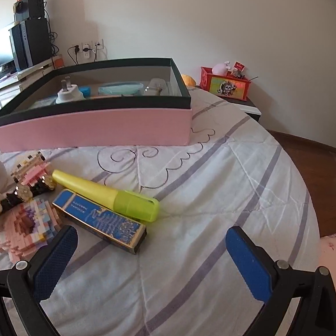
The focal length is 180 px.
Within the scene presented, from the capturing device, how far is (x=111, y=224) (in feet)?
0.38

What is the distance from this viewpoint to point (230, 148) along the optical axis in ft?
0.66

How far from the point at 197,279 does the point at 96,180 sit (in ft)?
0.40

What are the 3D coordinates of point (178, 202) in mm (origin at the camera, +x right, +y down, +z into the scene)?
(8, 29, 144)

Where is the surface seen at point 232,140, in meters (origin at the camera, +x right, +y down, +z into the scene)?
(0.082, -0.035, 0.212)

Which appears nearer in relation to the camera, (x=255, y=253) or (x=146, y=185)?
(x=255, y=253)

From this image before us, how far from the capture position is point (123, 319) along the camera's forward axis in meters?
0.08

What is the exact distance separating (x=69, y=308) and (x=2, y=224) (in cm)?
8.7

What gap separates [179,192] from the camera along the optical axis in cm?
15.2

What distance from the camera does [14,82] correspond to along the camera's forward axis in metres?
0.65

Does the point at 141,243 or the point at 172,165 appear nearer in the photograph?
the point at 141,243

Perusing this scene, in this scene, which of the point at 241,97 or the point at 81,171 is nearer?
the point at 81,171

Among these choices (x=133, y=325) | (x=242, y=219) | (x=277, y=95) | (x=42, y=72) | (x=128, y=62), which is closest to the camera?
(x=133, y=325)

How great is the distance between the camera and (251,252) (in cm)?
7.8

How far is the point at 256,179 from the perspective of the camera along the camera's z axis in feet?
0.55

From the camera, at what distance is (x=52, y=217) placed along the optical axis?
0.360ft

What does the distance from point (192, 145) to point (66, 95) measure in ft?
0.54

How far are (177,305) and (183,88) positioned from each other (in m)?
0.21

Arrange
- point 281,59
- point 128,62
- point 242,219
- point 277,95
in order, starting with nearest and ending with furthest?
point 242,219 → point 128,62 → point 281,59 → point 277,95

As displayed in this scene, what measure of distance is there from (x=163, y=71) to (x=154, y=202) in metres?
0.32

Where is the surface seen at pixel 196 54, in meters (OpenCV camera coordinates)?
(0.229, -0.843, 1.111)

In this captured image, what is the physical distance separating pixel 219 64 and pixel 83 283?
4.356ft

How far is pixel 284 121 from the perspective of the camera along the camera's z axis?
4.790 ft
